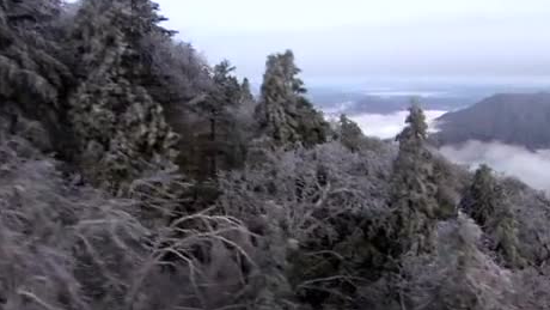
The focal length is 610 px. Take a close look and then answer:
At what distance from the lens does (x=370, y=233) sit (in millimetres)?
12750

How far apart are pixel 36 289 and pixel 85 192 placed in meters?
3.01

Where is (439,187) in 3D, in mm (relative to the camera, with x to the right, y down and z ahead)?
(3664, 724, 13890)

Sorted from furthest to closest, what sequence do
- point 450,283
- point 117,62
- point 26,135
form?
point 117,62 > point 26,135 > point 450,283

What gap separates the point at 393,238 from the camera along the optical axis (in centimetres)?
1255

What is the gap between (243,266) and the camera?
32.9 ft

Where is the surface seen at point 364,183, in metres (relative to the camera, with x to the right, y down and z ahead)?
(2.00, 0.65, 13.89)

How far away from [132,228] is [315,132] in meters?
7.43

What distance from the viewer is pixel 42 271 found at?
27.6ft

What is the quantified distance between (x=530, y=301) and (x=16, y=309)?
28.0 ft

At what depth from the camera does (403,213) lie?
12.4 metres

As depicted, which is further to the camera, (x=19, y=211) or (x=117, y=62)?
(x=117, y=62)

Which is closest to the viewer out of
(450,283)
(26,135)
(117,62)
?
(450,283)

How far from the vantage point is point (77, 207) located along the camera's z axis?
33.4 ft

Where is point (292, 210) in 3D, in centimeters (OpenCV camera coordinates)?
(36, 114, 1271)

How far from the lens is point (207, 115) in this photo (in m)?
16.4

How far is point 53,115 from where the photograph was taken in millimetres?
13751

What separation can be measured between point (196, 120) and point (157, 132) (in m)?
2.36

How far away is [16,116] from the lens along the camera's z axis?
40.8 ft

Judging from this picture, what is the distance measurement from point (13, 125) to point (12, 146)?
1448 millimetres

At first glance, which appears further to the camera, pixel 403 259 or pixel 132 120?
pixel 132 120

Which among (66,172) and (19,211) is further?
(66,172)

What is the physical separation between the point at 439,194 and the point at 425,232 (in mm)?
1752
